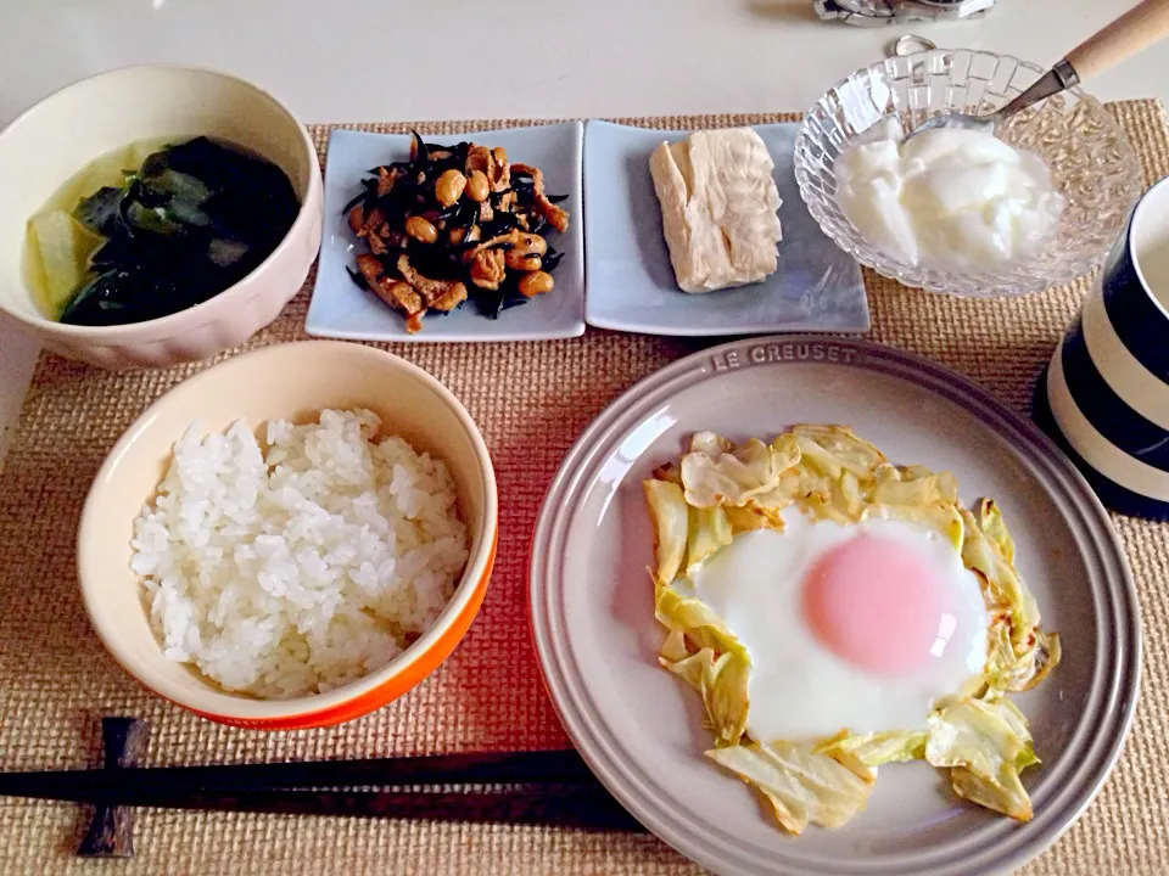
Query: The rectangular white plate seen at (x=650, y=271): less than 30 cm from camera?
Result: no
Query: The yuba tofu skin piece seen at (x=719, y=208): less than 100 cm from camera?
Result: yes
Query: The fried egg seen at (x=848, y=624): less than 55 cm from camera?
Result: yes
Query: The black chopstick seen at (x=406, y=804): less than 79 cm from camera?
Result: yes
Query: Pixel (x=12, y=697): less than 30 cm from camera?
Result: no
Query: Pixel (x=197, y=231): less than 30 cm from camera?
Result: no
